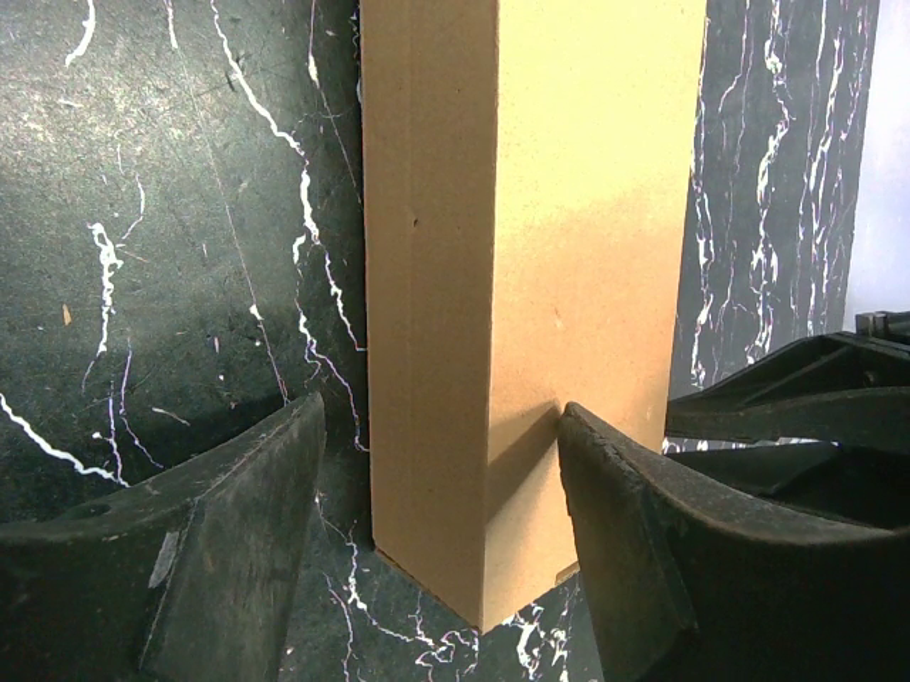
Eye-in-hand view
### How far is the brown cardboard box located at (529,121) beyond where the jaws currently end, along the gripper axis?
3.3 centimeters.

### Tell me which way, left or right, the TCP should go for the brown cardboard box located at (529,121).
Right.

